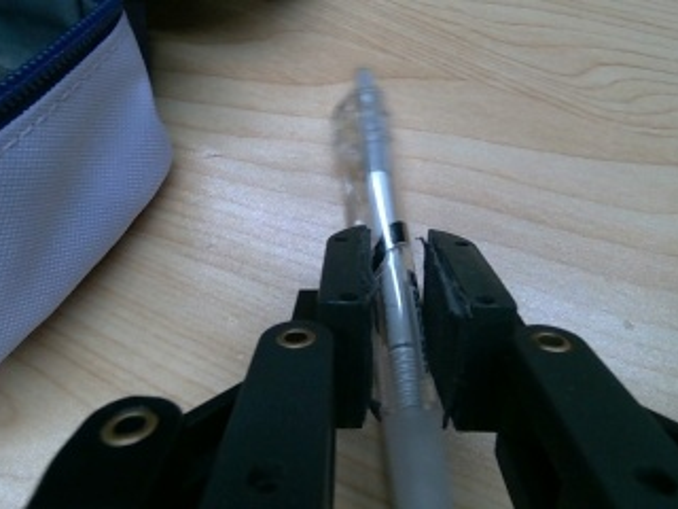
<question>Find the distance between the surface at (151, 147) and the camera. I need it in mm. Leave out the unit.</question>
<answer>114</answer>
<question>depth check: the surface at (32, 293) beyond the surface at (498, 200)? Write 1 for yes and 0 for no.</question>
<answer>0</answer>
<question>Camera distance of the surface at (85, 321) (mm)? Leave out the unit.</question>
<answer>112</answer>
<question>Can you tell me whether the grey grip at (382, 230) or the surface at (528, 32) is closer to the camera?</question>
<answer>grey grip at (382, 230)</answer>
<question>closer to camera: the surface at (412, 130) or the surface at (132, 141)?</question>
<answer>surface at (132, 141)</answer>
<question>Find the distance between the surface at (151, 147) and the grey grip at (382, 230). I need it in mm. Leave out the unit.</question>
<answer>61</answer>
